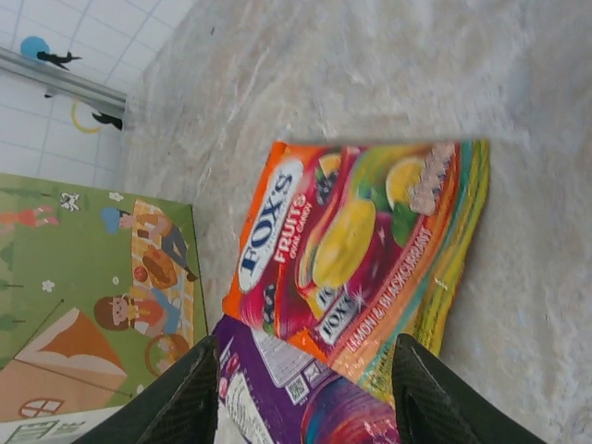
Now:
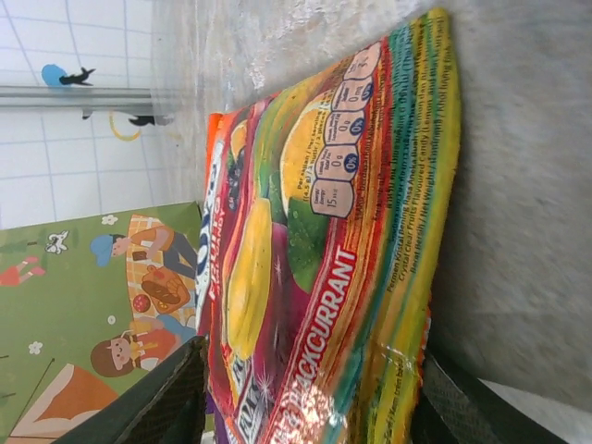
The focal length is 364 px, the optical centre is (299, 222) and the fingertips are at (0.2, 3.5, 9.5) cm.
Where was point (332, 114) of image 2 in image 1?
[426, 168]
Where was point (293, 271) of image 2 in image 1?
[394, 236]
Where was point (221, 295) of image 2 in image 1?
[300, 256]
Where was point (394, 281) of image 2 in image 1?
[449, 247]
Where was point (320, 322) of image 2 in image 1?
[409, 262]
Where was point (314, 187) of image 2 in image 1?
[412, 198]
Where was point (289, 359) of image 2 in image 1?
[386, 279]
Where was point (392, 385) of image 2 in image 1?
[439, 297]
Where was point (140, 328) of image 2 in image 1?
[137, 295]
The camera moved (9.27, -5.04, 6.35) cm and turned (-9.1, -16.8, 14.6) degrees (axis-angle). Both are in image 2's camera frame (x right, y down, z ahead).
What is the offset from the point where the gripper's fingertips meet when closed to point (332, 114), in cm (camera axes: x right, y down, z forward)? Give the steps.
Match in image 1: (426, 168)
Lens distortion: small
Corrected for the turn = (426, 168) rotated by (9.1, 16.8, -14.6) degrees = (542, 40)
Disparity in x = 542 − 332 = 210 px
Pixels from centre = 542 − 299 = 243 px
Depth = (focal length × move right − pixels from centre × move ahead) ÷ disparity = (364 × 9.27 − 243 × 6.35) ÷ 210 = (3374.28 − 1543.05) ÷ 210 = 1831.23 ÷ 210 = 8.7 cm
Right of the camera = (x − centre x) × depth ÷ focal length = (332 − 299) × 8.7 ÷ 364 = 0.8 cm
Down from the camera = (y − centre y) × depth ÷ focal length = (114 − 222) × 8.7 ÷ 364 = -2.6 cm
From the fingertips = (right, down, depth) − fingertips = (0.8, -2.6, 8.7) − (0.2, 3.5, 9.5) = (0.6, -6.1, -0.8) cm
Between the fingers? no
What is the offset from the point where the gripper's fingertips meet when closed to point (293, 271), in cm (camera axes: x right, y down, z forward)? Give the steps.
Match in image 1: (394, 236)
Lens distortion: small
Corrected for the turn = (394, 236) rotated by (9.1, 16.8, -14.6) degrees = (515, 133)
Disparity in x = 515 − 293 = 222 px
Pixels from centre = 515 − 299 = 216 px
Depth = (focal length × move right − pixels from centre × move ahead) ÷ disparity = (364 × 9.27 − 216 × 6.35) ÷ 222 = (3374.28 − 1371.6) ÷ 222 = 2002.68 ÷ 222 = 9.0 cm
Right of the camera = (x − centre x) × depth ÷ focal length = (293 − 299) × 9.0 ÷ 364 = -0.1 cm
Down from the camera = (y − centre y) × depth ÷ focal length = (271 − 222) × 9.0 ÷ 364 = 1.2 cm
From the fingertips = (right, down, depth) − fingertips = (-0.1, 1.2, 9.0) − (0.2, 3.5, 9.5) = (-0.3, -2.3, -0.5) cm
Between the fingers? no
